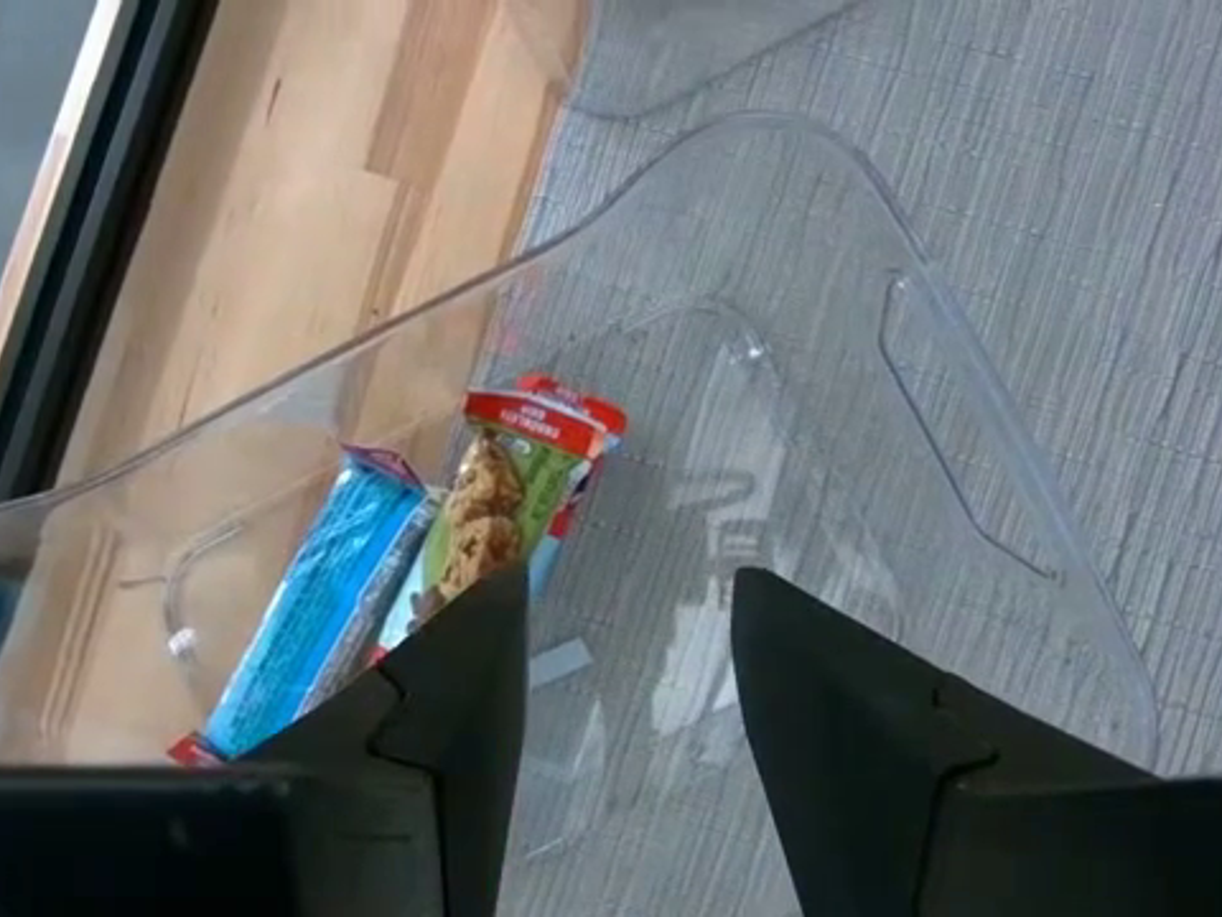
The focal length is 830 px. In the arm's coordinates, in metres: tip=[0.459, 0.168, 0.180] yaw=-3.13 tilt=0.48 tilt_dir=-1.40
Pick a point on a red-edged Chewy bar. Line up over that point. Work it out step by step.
Red-edged Chewy bar: at (505, 492)
Going straight down, the gripper lands at: (643, 584)
Gap right in the image ≈ -0.040 m
Gap up in the image ≈ 0.027 m
Image right, in the arm's axes = (cos(yaw), sin(yaw)) = (cos(-3.13), sin(-3.13)) = (-1.000, -0.012)
Image up, in the arm's axes = (-sin(yaw), cos(yaw)) = (0.012, -1.000)
Move = gap right × image right + gap up × image up = -0.040 × (-1.000, -0.012) + 0.027 × (0.012, -1.000) = (0.040, -0.027) m
New position = tip + move = (0.459, 0.168) + (0.040, -0.027) = (0.499, 0.141) m
Length of the move = √(0.040² + (-0.027)²) = 0.048 m
Lined up before moving (within 0.02 m)? 0.048 ≥ 0.02, so no
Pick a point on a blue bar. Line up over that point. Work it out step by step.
Blue bar: at (314, 599)
Going straight down, the gripper lands at: (643, 584)
Gap right in the image ≈ -0.100 m
Gap up in the image ≈ -0.004 m
Image right, in the arm's axes = (cos(yaw), sin(yaw)) = (cos(-3.13), sin(-3.13)) = (-1.000, -0.012)
Image up, in the arm's axes = (-sin(yaw), cos(yaw)) = (0.012, -1.000)
Move = gap right × image right + gap up × image up = -0.100 × (-1.000, -0.012) + (-0.004) × (0.012, -1.000) = (0.100, 0.005) m
New position = tip + move = (0.459, 0.168) + (0.100, 0.005) = (0.559, 0.173) m
Length of the move = √(0.100² + 0.005²) = 0.100 m
Lined up before moving (within 0.02 m)? 0.100 ≥ 0.02, so no
